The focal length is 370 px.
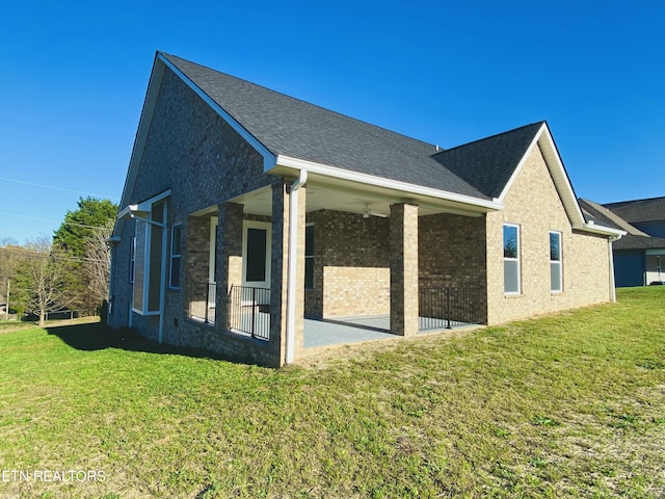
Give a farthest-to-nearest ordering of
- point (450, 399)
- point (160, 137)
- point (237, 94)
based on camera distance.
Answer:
point (160, 137) → point (237, 94) → point (450, 399)

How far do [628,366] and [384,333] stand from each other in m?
4.28

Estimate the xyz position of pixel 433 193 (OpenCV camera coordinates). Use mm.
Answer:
(2226, -1222, 8094)

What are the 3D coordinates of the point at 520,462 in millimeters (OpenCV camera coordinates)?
(1703, 1929, 3344)

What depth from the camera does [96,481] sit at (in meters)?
3.35

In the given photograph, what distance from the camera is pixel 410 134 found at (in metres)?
17.2

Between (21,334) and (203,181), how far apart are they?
590 inches

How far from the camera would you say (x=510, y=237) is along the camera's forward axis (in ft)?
35.2

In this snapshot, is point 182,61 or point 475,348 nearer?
point 475,348

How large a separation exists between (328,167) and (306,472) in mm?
4560

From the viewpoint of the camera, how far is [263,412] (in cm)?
454

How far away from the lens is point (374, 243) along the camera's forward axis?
38.3 feet

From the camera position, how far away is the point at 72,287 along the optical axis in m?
34.5

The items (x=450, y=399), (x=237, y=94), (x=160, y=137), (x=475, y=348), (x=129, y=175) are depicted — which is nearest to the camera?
(x=450, y=399)

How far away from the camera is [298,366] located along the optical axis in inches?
235

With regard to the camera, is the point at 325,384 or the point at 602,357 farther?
the point at 602,357

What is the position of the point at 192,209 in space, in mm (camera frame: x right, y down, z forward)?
(-3747, -1073, 9875)

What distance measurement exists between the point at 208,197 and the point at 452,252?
6.80 m

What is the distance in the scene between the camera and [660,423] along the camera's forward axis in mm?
4094

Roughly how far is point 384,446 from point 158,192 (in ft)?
37.3

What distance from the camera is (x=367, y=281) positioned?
11.4 meters

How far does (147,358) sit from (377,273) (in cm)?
678

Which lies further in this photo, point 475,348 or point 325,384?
point 475,348
